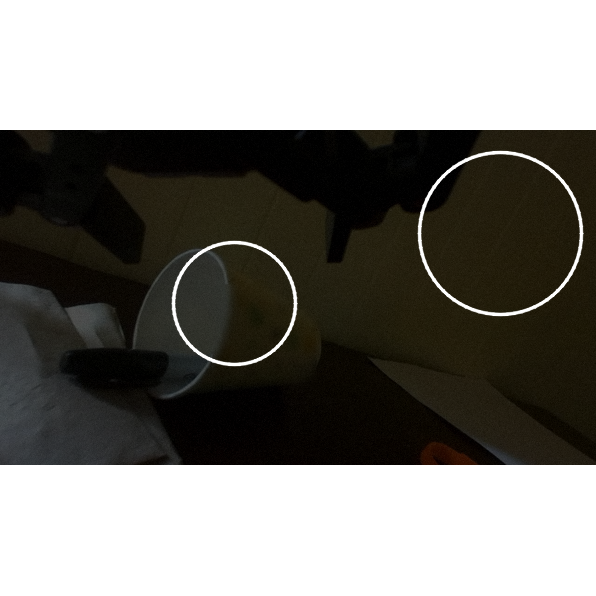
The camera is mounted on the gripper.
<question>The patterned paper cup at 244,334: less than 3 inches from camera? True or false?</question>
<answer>False</answer>
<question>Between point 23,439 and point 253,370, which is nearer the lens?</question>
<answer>point 23,439</answer>
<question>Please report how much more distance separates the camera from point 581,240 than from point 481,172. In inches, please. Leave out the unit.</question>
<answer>2.9</answer>
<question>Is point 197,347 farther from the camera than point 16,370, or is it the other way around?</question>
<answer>point 197,347</answer>
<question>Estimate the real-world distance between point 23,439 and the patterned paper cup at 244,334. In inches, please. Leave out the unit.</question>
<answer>4.2</answer>
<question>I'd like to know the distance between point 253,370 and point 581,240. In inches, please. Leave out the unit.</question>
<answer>22.8</answer>
